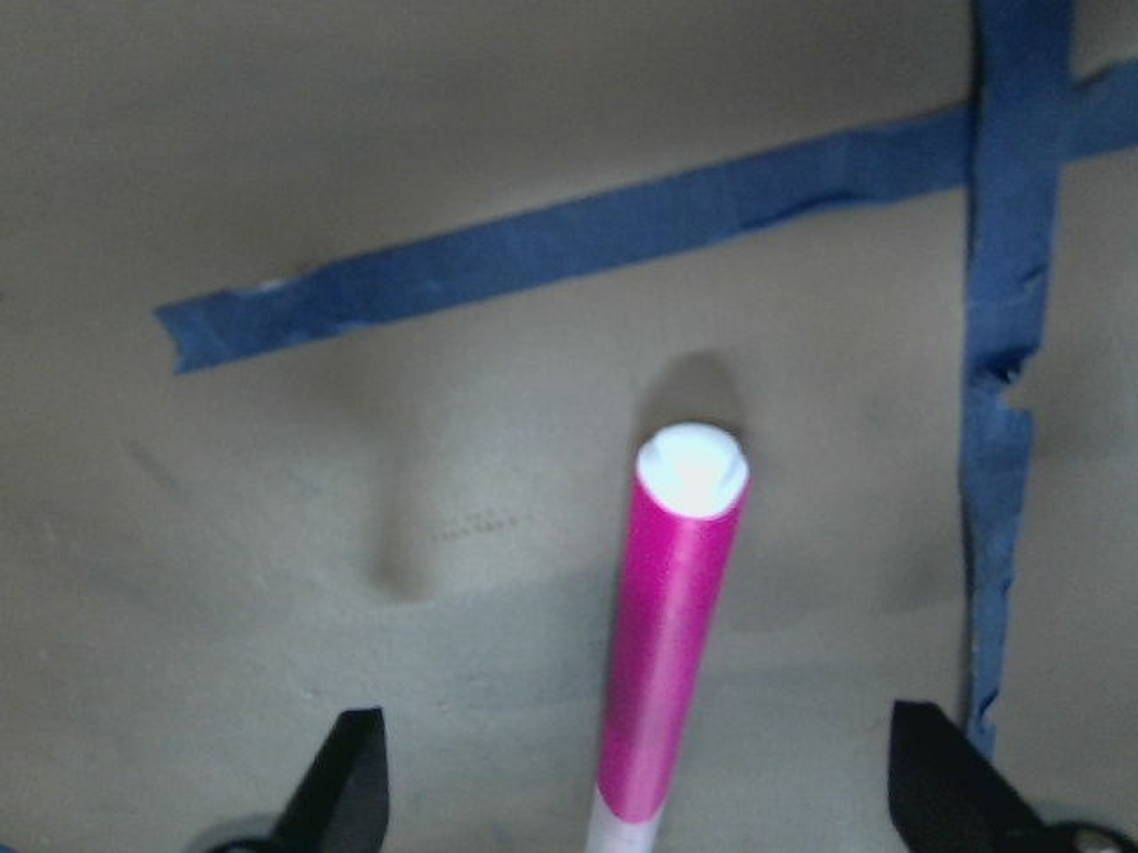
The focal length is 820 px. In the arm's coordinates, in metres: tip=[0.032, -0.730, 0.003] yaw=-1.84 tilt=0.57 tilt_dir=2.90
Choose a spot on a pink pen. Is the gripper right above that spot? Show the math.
Pink pen: pixel (689, 489)
Spot straight below the gripper: (635, 729)
Error right in the picture ≈ 0.004 m
Error up in the picture ≈ 0.071 m
Picture right, in the arm's axes = (cos(yaw), sin(yaw)) = (cos(-1.84), sin(-1.84)) = (-0.266, -0.964)
Picture up, in the arm's axes = (-sin(yaw), cos(yaw)) = (0.964, -0.266)
Move = error right × picture right + error up × picture up = 0.004 × (-0.266, -0.964) + 0.071 × (0.964, -0.266) = (0.067, -0.023) m
Target = tip + move = (0.032, -0.730) + (0.067, -0.023) = (0.099, -0.753) m
Length of the move = √(0.067² + (-0.023)²) = 0.071 m
Lined up (within 0.02 m)? 0.071 ≥ 0.02, so no
